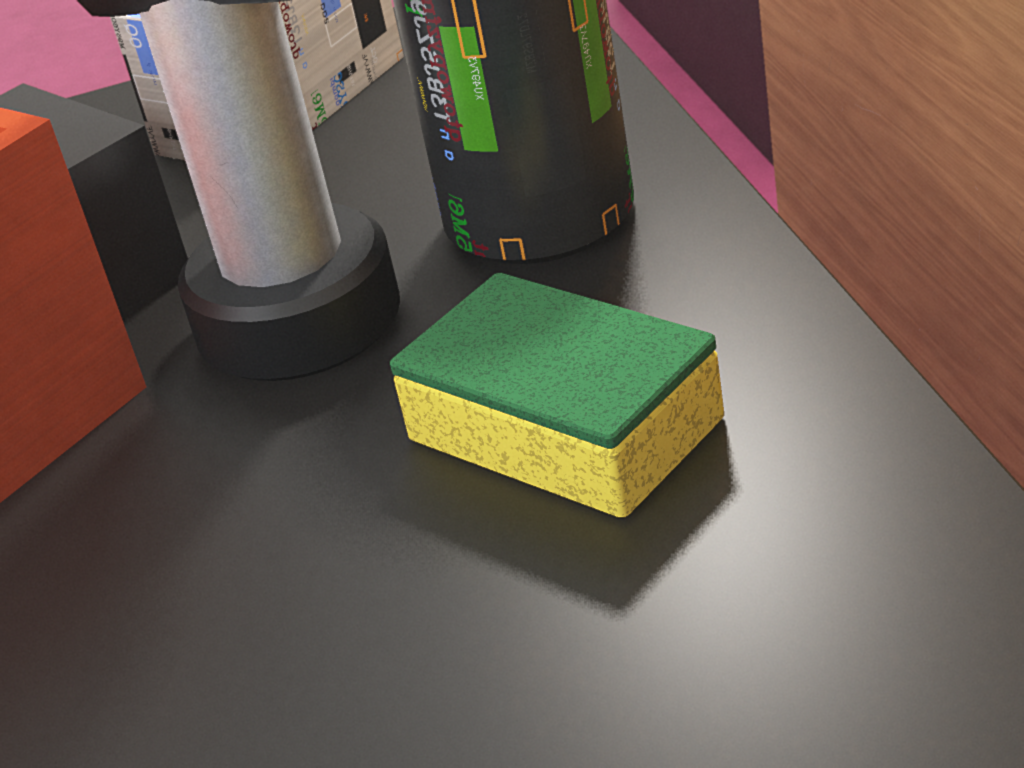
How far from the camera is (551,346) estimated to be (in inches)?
23.57

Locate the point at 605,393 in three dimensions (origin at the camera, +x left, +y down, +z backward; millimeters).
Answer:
(-31, 3, -572)

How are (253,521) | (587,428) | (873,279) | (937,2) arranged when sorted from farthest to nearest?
(873,279), (937,2), (253,521), (587,428)

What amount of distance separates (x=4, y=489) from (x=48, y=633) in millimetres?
85

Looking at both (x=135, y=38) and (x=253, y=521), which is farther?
(x=135, y=38)

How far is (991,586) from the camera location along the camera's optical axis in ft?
1.712

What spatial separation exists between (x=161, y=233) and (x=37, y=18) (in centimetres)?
223.9

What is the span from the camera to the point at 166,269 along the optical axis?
74.1 centimetres

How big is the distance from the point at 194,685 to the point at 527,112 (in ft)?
0.841

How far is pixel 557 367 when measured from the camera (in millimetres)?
588

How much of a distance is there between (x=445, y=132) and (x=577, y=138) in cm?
5.2

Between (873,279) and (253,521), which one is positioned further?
(873,279)

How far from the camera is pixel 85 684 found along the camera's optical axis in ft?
1.817

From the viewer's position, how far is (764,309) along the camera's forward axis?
659 millimetres

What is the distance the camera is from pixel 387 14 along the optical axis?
87.6 centimetres

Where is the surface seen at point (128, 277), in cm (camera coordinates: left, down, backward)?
(16.1, -4.5, -72.8)

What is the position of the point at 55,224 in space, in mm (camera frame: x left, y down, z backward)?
(166, -58, -631)

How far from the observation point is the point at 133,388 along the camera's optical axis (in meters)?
0.681

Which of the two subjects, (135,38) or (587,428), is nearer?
(587,428)

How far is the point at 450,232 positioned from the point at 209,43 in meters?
0.152

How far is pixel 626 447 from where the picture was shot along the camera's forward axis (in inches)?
22.07

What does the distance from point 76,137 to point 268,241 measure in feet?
0.377

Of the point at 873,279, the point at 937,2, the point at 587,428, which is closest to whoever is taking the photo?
the point at 587,428
